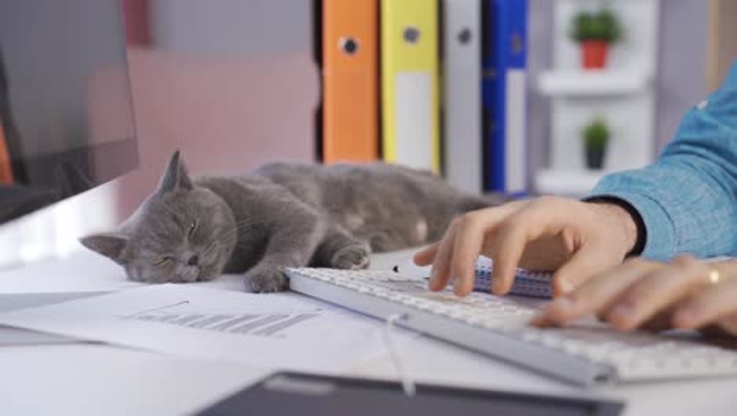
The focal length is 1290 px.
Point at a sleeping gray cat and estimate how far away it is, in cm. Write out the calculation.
Pixel: (277, 221)
Edges: (82, 243), (485, 199)
Size in pixels = √((485 - 82)² + (243 - 199)²) = 405 px
Real size ≈ 36.0 cm
Distance from the camera = focal length · real size / size in pixels = 1290 · 36.0 / 405 = 114.7 cm
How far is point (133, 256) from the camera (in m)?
1.057
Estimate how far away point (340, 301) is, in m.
0.829
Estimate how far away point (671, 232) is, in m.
0.944
